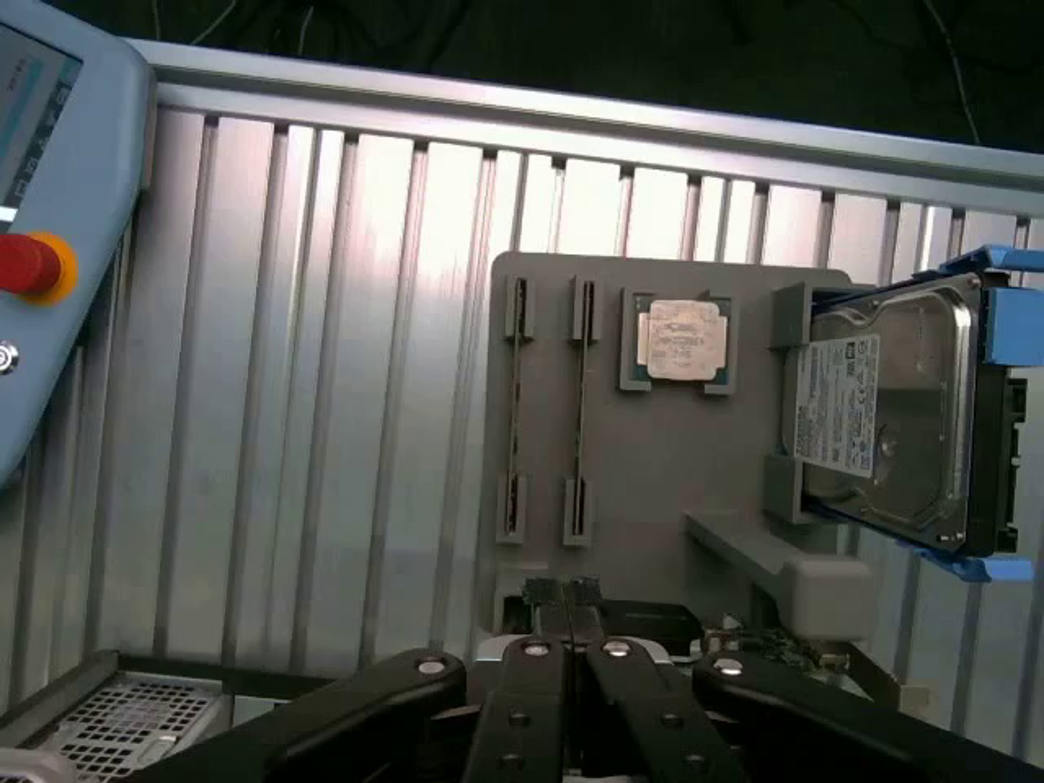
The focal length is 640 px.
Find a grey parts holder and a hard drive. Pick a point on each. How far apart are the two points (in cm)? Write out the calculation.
Grey parts holder: at (672, 452), depth ≈ 36.5 cm
Hard drive: at (901, 423), depth ≈ 25.3 cm
Gap in the image plane ≈ 6.8 cm
Depth gap = 36.5 − 25.3 = 11.2 cm
Straight-line distance = √(gap in the image plane² + depth gap²) = √(6.8² + 11.2²) = 13.1 cm
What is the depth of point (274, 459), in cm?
36.7
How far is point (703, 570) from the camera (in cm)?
36.7
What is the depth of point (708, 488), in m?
0.37
